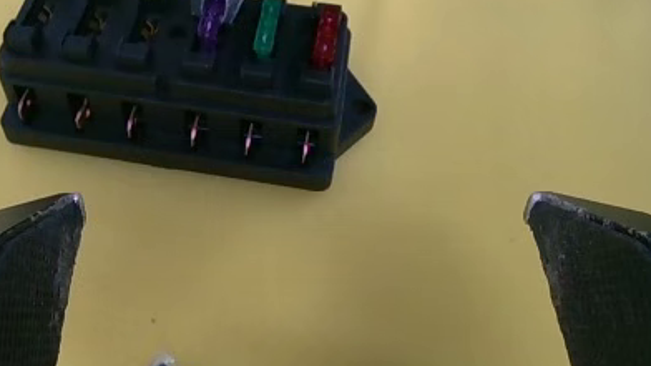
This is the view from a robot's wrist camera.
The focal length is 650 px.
### How wide does the hand have to open to take the black fuse box seen at x=105, y=69? (Unit: inches) Answer in JSON.
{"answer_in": 1.6}

### What's the biggest dimension of the black fuse box seen at x=105, y=69? (Unit: inches) Answer in JSON.
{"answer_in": 4.2}

### So how far is the purple fuse seen at x=208, y=30 from the black fuse box seen at x=105, y=69? (Unit: inches) Answer in JSON.
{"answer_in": 1.1}

